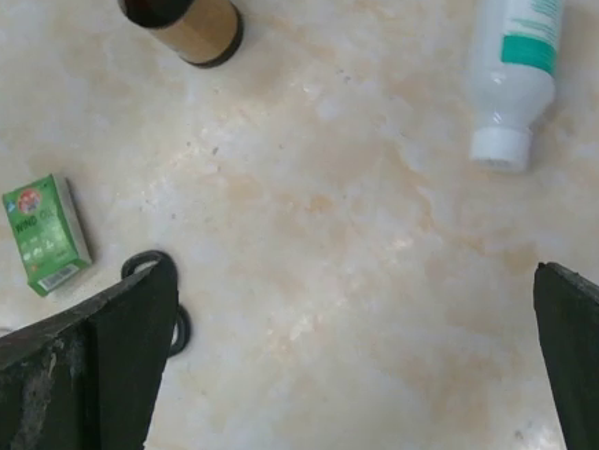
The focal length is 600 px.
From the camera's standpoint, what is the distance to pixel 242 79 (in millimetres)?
358

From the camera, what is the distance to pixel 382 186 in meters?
0.326

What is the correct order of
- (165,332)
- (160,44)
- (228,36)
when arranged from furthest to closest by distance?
1. (160,44)
2. (228,36)
3. (165,332)

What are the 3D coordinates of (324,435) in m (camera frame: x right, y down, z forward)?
(0.015, 0.112, 0.322)

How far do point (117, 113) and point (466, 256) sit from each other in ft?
0.756

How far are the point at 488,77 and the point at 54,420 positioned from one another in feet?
0.786

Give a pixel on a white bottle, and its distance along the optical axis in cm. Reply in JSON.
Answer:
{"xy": [515, 55], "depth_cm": 26.7}

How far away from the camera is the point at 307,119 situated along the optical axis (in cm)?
34.3

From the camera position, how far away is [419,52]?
32.7 cm

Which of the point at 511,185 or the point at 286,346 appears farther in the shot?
the point at 286,346

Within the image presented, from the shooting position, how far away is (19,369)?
0.291ft

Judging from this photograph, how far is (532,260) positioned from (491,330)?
4.2 centimetres

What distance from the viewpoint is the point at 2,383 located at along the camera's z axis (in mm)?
84

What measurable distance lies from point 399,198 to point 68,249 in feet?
0.634

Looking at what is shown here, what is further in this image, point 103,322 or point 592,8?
point 592,8

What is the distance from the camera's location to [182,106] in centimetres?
36.9

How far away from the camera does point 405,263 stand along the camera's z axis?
0.318 metres

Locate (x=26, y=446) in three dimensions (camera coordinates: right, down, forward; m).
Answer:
(-0.038, 0.031, 0.089)
